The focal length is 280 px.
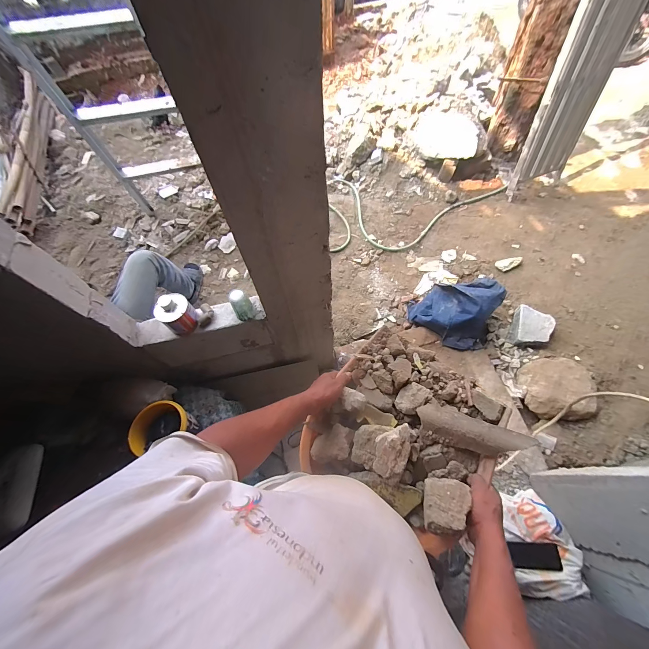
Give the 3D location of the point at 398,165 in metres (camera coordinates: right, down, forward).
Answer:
(0.557, -1.205, 2.149)

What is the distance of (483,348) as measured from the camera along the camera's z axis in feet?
4.96

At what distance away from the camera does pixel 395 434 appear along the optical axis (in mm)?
556

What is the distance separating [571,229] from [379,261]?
53.96 inches

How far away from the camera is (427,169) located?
2186 mm

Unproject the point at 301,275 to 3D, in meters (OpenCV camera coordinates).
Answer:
(-0.064, -0.136, 0.790)

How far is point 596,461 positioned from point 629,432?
256 mm

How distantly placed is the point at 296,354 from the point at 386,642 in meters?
1.03

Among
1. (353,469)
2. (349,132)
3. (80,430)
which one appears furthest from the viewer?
(349,132)

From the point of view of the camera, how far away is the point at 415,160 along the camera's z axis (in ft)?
6.97

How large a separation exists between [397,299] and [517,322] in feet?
2.17

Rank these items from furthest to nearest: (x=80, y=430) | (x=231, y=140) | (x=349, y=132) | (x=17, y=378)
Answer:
(x=349, y=132)
(x=80, y=430)
(x=17, y=378)
(x=231, y=140)

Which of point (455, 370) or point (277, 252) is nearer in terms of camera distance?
point (277, 252)

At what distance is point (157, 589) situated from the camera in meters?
0.17

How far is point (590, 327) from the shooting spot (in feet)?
5.33

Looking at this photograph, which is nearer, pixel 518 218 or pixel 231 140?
pixel 231 140

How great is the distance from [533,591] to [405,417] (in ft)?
2.99

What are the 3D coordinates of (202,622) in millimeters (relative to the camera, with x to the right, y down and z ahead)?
(-68, 165, 158)

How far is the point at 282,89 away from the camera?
0.41 m

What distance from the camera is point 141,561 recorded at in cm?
17.4

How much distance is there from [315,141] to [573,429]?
1.70 meters

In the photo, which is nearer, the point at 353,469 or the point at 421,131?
the point at 353,469

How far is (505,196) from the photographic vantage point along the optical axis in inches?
81.60
